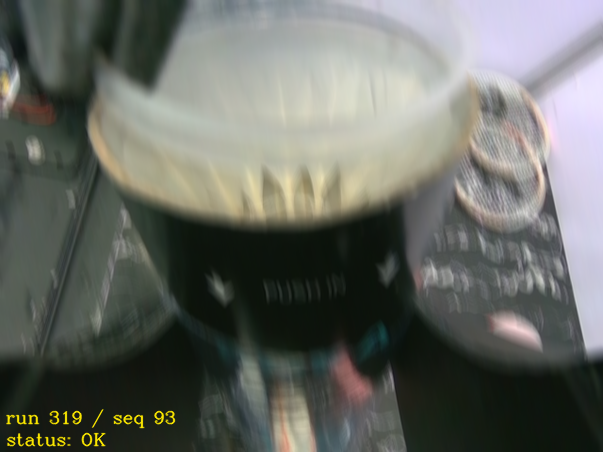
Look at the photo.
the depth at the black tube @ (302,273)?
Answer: 5.4 cm.
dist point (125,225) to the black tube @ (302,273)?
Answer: 37.2 cm.
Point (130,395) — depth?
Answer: 7.0 cm.
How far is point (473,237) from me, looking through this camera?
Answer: 57.0 cm.
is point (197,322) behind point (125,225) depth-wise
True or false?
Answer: False.
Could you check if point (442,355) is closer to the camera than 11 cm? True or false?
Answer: True.
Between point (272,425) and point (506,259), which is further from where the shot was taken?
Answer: Point (506,259).
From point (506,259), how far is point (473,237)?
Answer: 7.1 cm.
